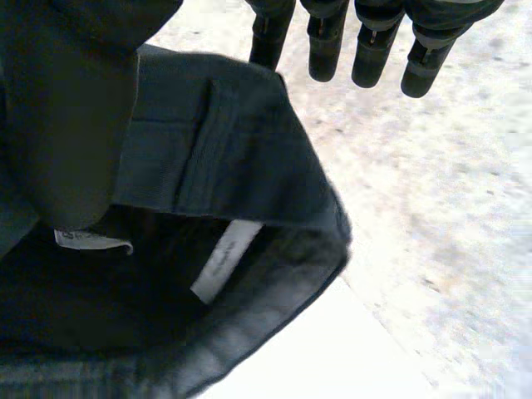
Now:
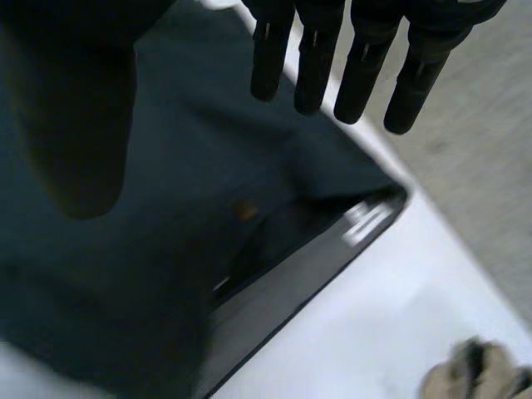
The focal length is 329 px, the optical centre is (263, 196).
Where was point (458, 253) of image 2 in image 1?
[360, 314]
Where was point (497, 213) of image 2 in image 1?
[389, 266]
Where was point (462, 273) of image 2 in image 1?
[367, 338]
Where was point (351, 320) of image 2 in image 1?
out of view
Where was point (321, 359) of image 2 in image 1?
out of view
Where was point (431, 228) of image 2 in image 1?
[331, 291]
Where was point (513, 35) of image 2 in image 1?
[381, 95]
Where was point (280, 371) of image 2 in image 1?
out of view
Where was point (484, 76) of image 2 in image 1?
[362, 131]
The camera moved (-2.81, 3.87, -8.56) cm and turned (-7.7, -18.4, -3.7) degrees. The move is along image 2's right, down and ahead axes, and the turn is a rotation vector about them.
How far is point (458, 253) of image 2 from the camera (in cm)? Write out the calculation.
In image 1: (360, 314)
Lens distortion: small
Without the rotation = (360, 314) rotated by (7.7, 18.4, 3.7) degrees = (476, 290)
Shift in y = 290 - 253 = 37 px
Pixels from centre = 290 - 196 = 94 px
Depth = (focal length * move down - pixels from centre * move ahead) / shift = (329 * 3.87 - 94 * (-8.56)) / 37 = (1273.23 - (-804.64)) / 37 = 2077.87 / 37 = 56.2 cm
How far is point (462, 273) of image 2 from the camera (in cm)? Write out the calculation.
In image 1: (367, 338)
Lens distortion: small
Without the rotation = (367, 338) rotated by (7.7, 18.4, 3.7) degrees = (482, 317)
Shift in y = 317 - 273 = 44 px
Pixels from centre = 317 - 196 = 121 px
Depth = (focal length * move down - pixels from centre * move ahead) / shift = (329 * 3.87 - 121 * (-8.56)) / 44 = (1273.23 - (-1035.76)) / 44 = 2308.99 / 44 = 52.5 cm
